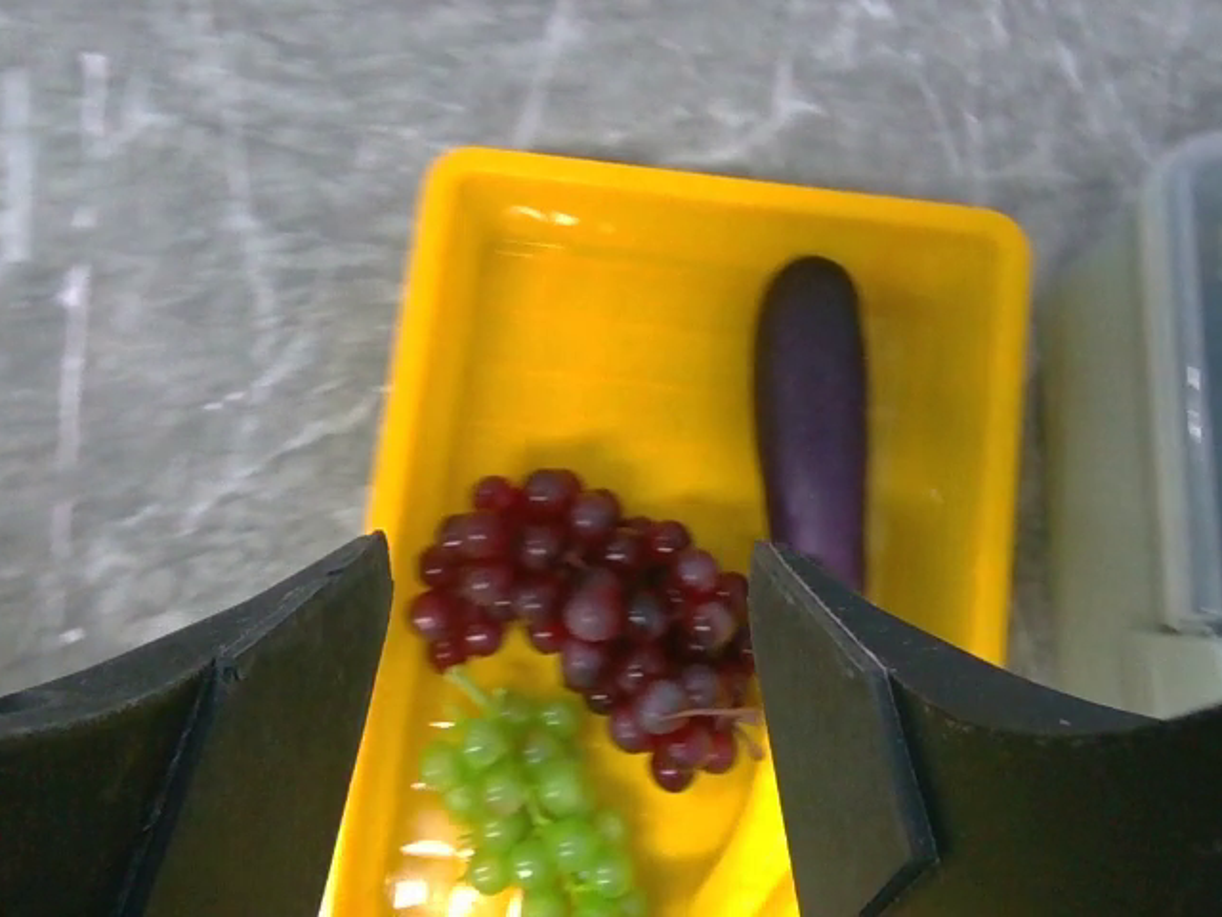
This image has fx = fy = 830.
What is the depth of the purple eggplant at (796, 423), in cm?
34.0
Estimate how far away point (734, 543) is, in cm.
37.5
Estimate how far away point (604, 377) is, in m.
0.386
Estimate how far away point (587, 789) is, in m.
0.334
